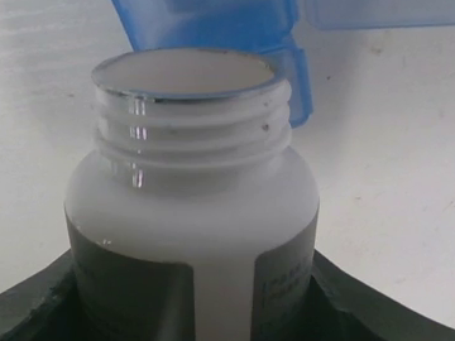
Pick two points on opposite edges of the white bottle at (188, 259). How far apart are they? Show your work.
Real size: about 4.7 cm
Opposite edges: (72, 247), (308, 273)
Size in pixels = sqrt((308 - 72)^2 + (273 - 247)^2) = 237 px
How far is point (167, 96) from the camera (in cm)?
8.2
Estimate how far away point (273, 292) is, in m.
0.091
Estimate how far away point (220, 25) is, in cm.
11.7
